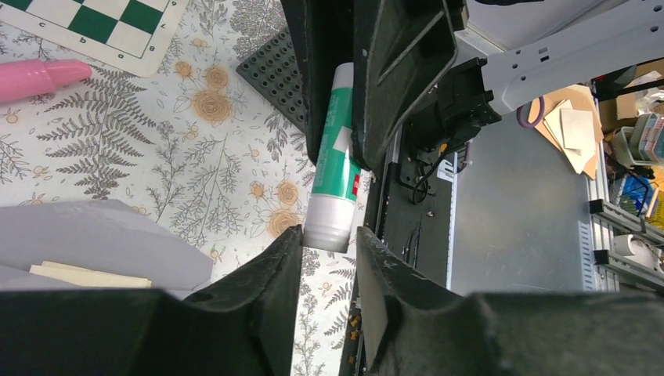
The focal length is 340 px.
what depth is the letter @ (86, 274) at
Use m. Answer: Around 0.314 meters.
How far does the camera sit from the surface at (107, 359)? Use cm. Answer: The surface at (107, 359) sits about 3.0 centimeters away.
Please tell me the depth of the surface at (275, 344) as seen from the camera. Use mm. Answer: 76 millimeters from the camera.
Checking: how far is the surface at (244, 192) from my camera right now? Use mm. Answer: Estimated at 405 millimeters.
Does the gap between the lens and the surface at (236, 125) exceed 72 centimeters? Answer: No.
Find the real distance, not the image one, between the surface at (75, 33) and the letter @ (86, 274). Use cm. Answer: 26.2 centimeters
